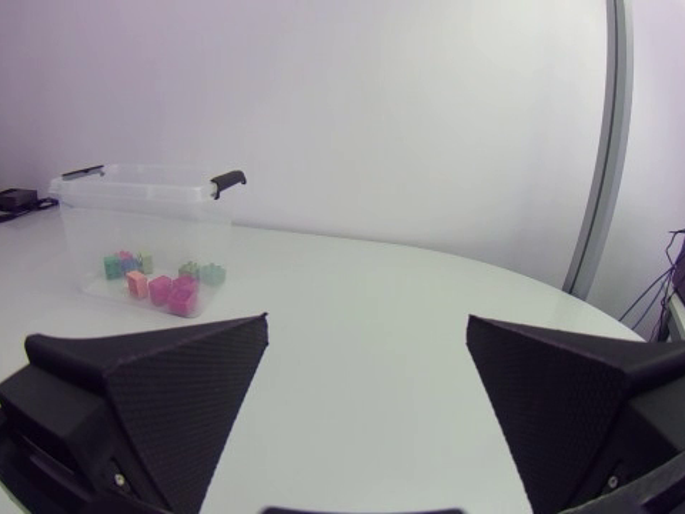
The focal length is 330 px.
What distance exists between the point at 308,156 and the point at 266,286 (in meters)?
0.366

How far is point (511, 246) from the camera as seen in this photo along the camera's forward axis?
816mm

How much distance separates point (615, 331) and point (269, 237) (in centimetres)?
76.7

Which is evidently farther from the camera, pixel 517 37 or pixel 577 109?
pixel 577 109

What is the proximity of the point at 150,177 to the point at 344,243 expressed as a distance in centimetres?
44.6

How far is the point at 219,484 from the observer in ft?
0.644

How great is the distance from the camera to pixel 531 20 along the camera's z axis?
1.897ft

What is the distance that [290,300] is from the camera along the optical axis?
0.487m

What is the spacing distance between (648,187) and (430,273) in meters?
0.929

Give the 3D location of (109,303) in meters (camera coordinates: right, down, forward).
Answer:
(-0.350, 0.073, 0.390)

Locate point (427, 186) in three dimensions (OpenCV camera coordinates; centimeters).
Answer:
(20.7, -17.3, 76.5)

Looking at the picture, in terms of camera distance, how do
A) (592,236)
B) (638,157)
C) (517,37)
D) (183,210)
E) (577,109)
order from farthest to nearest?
(638,157), (577,109), (517,37), (592,236), (183,210)

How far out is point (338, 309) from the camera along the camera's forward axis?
1.572ft

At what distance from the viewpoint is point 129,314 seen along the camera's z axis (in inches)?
14.92

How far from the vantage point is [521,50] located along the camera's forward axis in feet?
2.024

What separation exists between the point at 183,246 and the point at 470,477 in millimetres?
388

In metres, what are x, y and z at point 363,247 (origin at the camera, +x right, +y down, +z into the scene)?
(0.047, -0.021, 0.740)

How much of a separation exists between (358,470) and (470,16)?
0.906 meters

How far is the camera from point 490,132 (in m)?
0.707

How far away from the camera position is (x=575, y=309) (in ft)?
1.737

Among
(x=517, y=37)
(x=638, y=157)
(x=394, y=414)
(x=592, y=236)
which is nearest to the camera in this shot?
(x=394, y=414)

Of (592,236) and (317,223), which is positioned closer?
(592,236)

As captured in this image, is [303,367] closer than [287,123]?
Yes
